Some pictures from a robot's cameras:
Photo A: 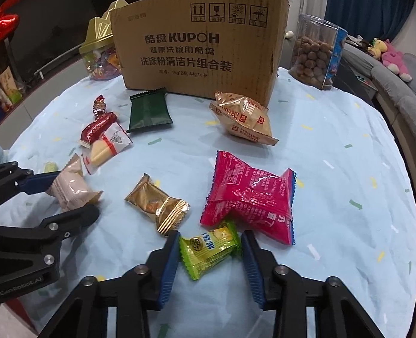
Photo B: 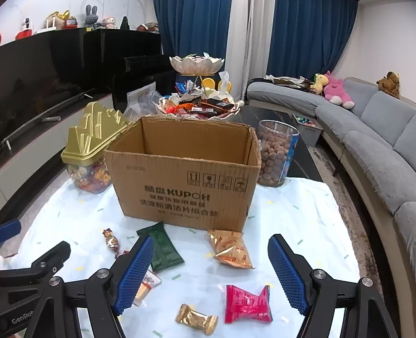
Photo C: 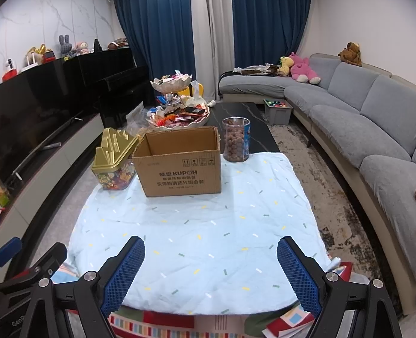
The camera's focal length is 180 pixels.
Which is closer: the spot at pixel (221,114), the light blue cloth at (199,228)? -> the light blue cloth at (199,228)
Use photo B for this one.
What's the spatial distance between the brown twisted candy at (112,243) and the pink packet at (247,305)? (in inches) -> approximately 9.3 in
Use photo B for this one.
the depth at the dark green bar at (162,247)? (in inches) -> approximately 10.9 in
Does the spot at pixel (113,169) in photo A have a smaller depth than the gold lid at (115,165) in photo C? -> yes
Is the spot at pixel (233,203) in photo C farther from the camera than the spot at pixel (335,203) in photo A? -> yes
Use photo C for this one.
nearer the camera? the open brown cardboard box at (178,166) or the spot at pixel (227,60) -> the open brown cardboard box at (178,166)
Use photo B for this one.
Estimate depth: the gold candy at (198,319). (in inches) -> approximately 7.2 in
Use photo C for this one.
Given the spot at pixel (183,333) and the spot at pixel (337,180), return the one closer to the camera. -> the spot at pixel (183,333)
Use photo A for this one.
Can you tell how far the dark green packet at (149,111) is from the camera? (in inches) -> approximately 8.3 in
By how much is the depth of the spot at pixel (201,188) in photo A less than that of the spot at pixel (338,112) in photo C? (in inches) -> 34.8 in
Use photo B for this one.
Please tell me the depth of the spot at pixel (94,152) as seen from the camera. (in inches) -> approximately 13.5 in
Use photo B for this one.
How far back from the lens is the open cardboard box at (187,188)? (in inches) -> approximately 10.4 in
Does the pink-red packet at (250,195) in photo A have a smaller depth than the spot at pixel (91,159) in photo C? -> yes
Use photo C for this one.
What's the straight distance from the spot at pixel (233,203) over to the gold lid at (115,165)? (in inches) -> approximately 15.0 in
